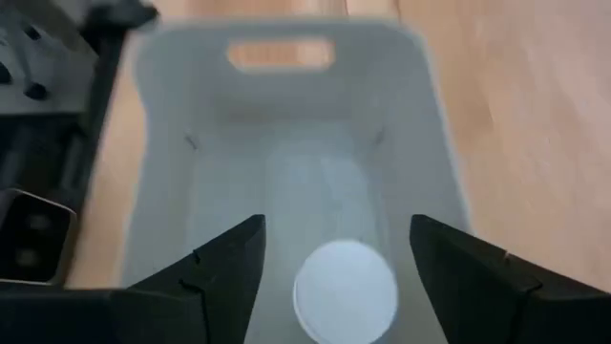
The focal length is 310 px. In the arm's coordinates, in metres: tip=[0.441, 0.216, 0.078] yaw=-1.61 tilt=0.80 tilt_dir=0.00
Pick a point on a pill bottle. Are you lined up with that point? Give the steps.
Pill bottle: pixel (345, 288)
Where the gripper would land if lowered straight down: (336, 230)
Offset right in the picture: about 0.003 m
Offset up in the picture: about -0.020 m
Picture right, in the arm's axes = (cos(yaw), sin(yaw)) = (cos(-1.61), sin(-1.61)) = (-0.039, -0.999)
Picture up, in the arm's axes = (-sin(yaw), cos(yaw)) = (0.999, -0.039)
Move = offset right * picture right + offset up * picture up = 0.003 * (-0.039, -0.999) + (-0.020) * (0.999, -0.039) = (-0.020, -0.002) m
New position = tip + move = (0.441, 0.216) + (-0.020, -0.002) = (0.421, 0.214) m
Length of the move = sqrt((-0.020)^2 + (-0.002)^2) = 0.02010 m
Lined up (within 0.02 m)? 0.02010 >= 0.02, so no
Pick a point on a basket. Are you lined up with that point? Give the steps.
Basket: pixel (160, 163)
Where the gripper would land if lowered straight down: (336, 230)
Offset right in the picture: about -0.092 m
Offset up in the picture: about 0.045 m
Picture right, in the arm's axes = (cos(yaw), sin(yaw)) = (cos(-1.61), sin(-1.61)) = (-0.039, -0.999)
Picture up, in the arm's axes = (-sin(yaw), cos(yaw)) = (0.999, -0.039)
Move = offset right * picture right + offset up * picture up = -0.092 * (-0.039, -0.999) + 0.045 * (0.999, -0.039) = (0.049, 0.090) m
New position = tip + move = (0.441, 0.216) + (0.049, 0.090) = (0.490, 0.306) m
Length of the move = sqrt(0.049^2 + 0.090^2) = 0.102 m
Lined up (within 0.02 m)? 0.102 >= 0.02, so no
